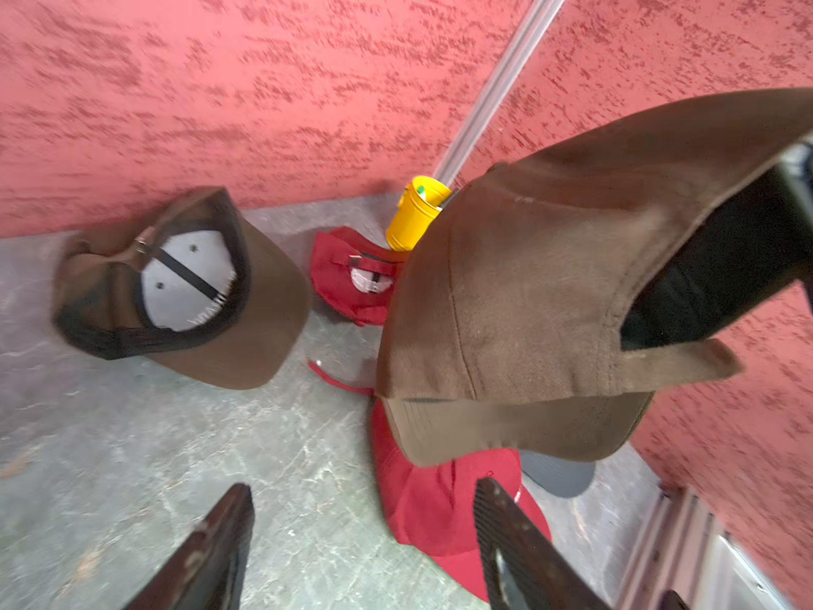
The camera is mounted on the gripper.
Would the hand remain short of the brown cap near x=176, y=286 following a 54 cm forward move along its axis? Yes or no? No.
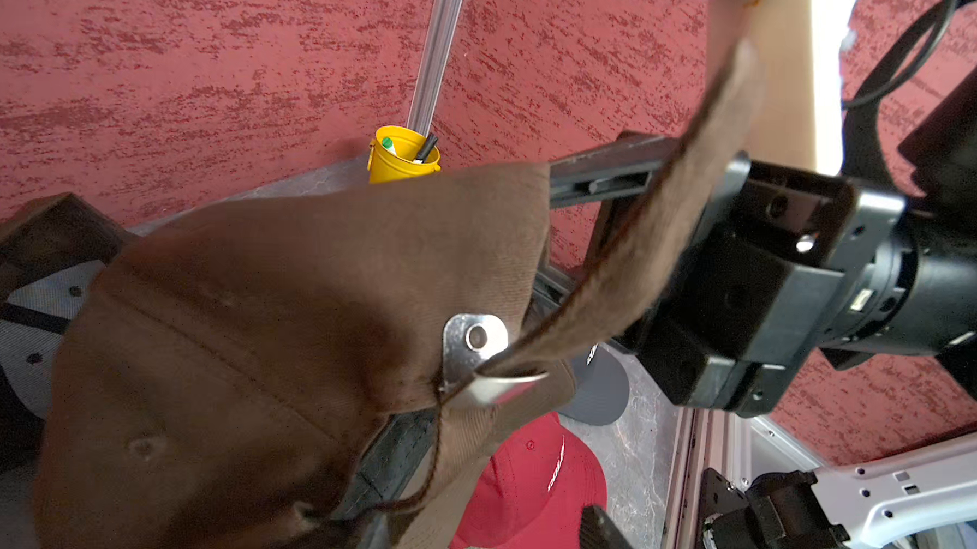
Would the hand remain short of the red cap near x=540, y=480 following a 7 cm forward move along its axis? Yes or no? Yes.
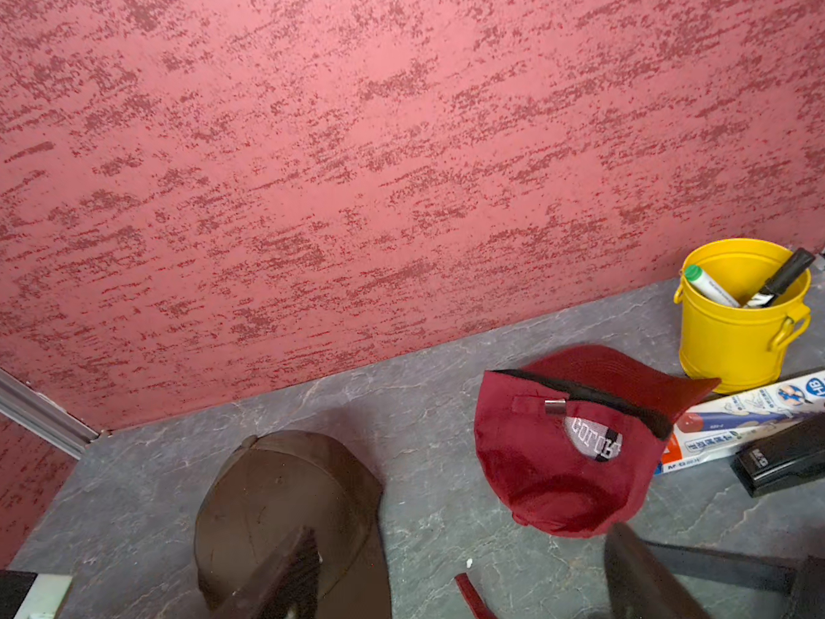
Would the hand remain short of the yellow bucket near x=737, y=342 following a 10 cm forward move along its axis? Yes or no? Yes.
